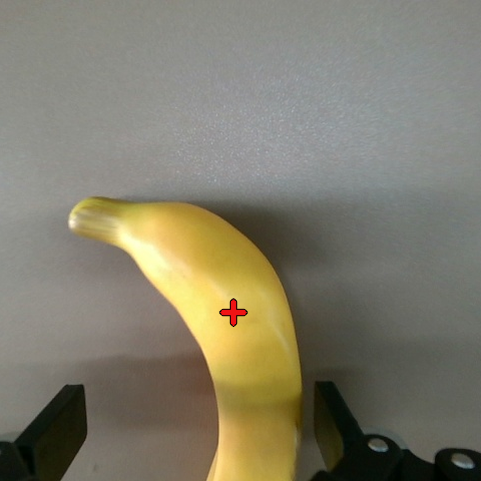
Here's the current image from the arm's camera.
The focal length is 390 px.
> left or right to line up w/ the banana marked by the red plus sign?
Right.
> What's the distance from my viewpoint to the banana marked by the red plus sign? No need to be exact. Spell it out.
Five inches.
